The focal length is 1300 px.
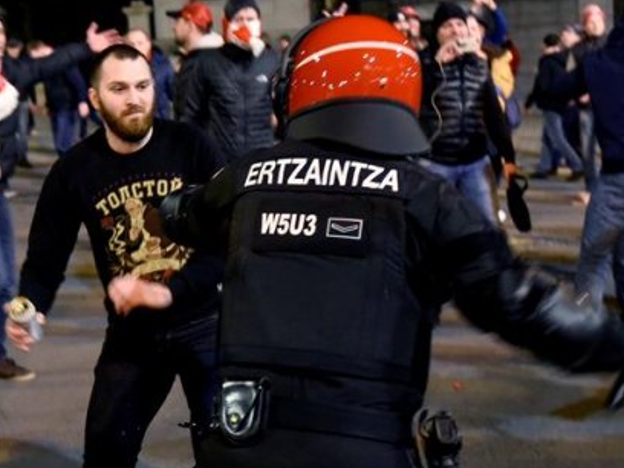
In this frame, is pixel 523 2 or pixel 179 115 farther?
pixel 523 2

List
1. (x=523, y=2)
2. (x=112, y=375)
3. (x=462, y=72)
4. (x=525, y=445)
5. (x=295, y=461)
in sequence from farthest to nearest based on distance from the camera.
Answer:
(x=523, y=2) > (x=462, y=72) > (x=525, y=445) > (x=112, y=375) > (x=295, y=461)

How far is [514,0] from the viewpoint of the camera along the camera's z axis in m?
24.7

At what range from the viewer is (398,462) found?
2528mm

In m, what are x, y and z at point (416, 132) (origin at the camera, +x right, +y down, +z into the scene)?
(0.21, -0.21, 2.63)

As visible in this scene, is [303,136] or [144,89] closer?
[303,136]

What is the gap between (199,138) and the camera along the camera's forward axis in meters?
4.19

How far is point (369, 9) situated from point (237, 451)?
80.9ft

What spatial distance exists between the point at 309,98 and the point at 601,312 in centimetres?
73

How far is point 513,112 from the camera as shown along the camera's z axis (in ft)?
33.9

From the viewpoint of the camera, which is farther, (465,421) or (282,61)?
(465,421)

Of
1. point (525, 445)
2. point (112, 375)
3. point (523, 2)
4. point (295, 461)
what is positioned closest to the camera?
point (295, 461)

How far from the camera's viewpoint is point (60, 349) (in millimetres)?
7345

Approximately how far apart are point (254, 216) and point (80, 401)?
156 inches

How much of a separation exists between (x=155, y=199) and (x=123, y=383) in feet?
1.90

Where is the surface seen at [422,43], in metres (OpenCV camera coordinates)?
(0.96, -1.65, 11.27)

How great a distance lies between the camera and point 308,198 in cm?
256

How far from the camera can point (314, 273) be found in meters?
2.53

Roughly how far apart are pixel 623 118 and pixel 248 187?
393 cm

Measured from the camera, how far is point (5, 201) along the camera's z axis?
6723 mm

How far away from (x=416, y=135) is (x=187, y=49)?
202 inches

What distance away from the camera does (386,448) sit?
2512mm

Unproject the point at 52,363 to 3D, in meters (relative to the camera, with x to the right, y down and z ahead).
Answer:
(-1.42, 0.71, 7.07)
